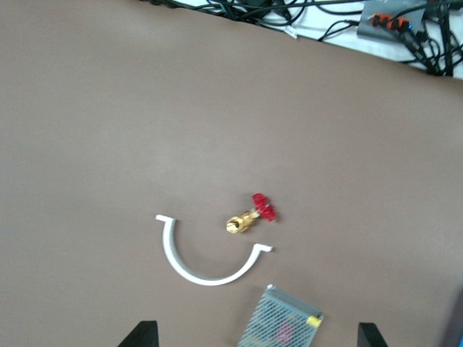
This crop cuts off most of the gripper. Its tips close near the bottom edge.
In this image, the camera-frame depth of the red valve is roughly 53 centimetres.
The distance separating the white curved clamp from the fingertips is 43 centimetres.
